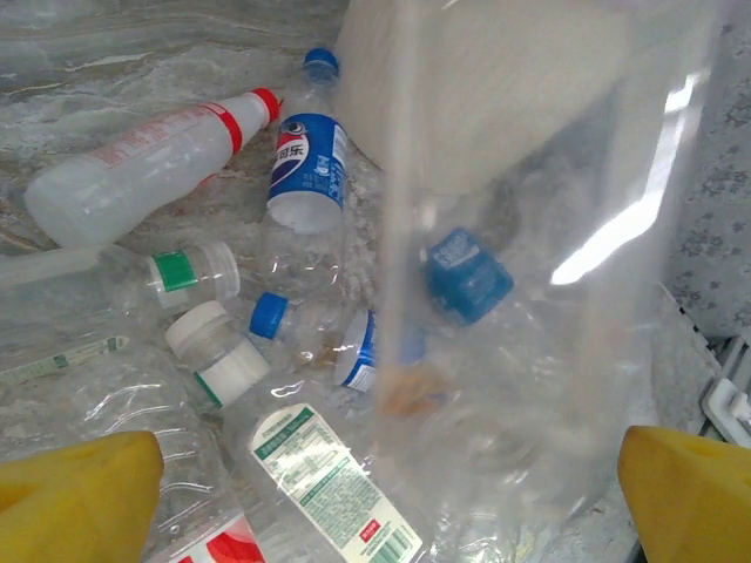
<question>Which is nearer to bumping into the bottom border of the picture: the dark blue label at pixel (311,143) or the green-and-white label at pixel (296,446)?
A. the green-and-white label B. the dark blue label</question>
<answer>A. the green-and-white label</answer>
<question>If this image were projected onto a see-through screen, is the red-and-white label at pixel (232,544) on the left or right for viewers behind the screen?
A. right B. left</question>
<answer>A. right</answer>
